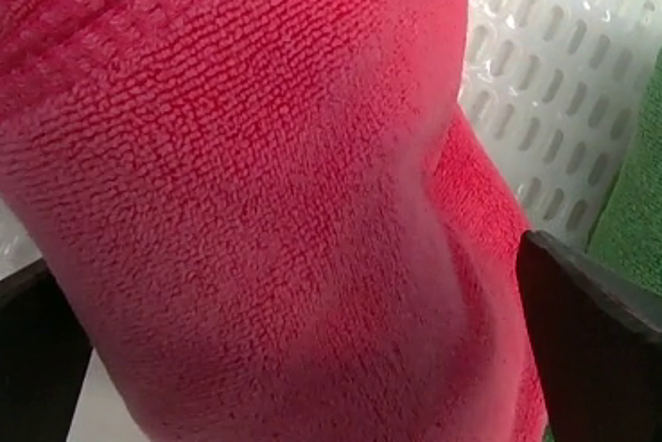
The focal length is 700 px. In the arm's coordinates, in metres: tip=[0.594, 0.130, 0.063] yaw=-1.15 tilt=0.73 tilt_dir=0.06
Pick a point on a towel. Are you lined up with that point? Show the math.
Towel: pixel (207, 47)
Where the gripper would land, going straight down: (314, 240)
Error right in the image ~ -0.027 m
Error up in the image ~ 0.043 m
Image right, in the arm's axes = (cos(yaw), sin(yaw)) = (cos(-1.15), sin(-1.15)) = (0.408, -0.913)
Image up, in the arm's axes = (-sin(yaw), cos(yaw)) = (0.913, 0.408)
Move = error right * image right + error up * image up = -0.027 * (0.408, -0.913) + 0.043 * (0.913, 0.408) = (0.028, 0.042) m
Target = tip + move = (0.594, 0.130) + (0.028, 0.042) = (0.622, 0.172) m
Length of the move = sqrt(0.028**2 + 0.042**2) = 0.050 m
Lined up (within 0.02 m)? 0.050 >= 0.02, so no
